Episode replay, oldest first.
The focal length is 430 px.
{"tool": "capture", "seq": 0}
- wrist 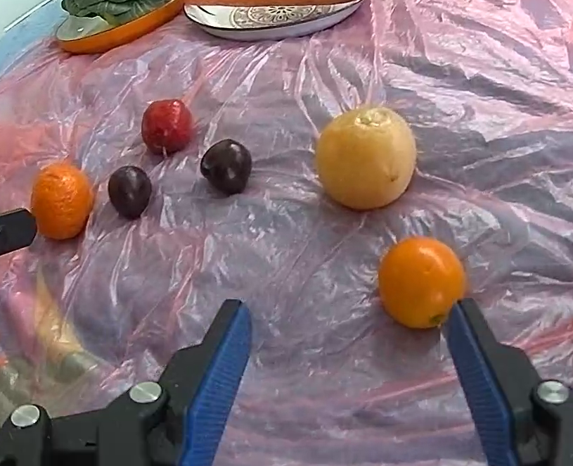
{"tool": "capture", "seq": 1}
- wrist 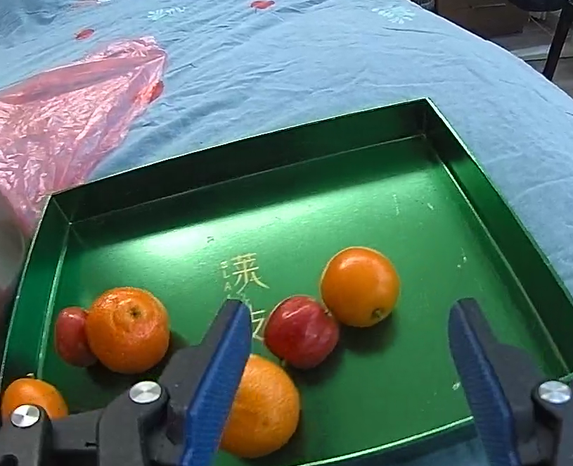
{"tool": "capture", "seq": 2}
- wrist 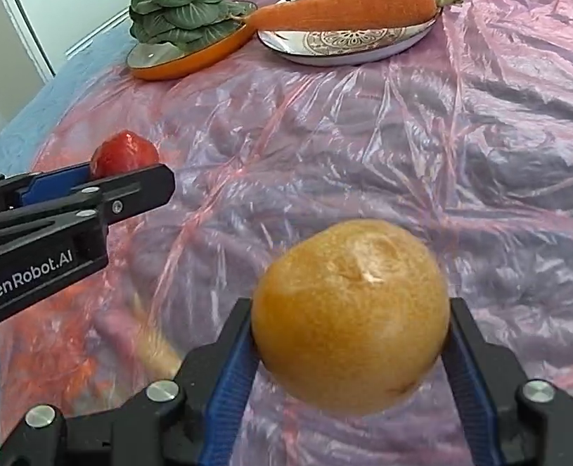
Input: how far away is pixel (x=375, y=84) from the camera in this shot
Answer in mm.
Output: Depth: 311mm.
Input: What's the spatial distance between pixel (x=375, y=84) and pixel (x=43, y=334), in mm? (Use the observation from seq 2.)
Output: About 296mm apart.
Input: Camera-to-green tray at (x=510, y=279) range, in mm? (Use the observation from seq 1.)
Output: 210mm, roughly.
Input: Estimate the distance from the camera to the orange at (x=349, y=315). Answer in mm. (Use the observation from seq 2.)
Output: 87mm from the camera.
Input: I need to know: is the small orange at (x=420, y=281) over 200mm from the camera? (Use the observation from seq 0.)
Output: No
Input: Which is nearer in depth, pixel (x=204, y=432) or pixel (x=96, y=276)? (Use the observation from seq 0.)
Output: Pretty sure it's pixel (x=204, y=432).
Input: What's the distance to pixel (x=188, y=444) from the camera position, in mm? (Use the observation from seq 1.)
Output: Maybe 75mm.
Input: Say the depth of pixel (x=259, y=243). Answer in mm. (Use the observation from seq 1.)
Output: Depth: 267mm.
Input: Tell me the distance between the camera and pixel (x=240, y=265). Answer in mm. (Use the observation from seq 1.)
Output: Its depth is about 258mm.
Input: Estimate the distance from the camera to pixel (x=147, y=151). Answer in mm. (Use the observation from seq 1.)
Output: Maybe 359mm.
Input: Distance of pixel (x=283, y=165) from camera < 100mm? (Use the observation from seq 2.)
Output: No
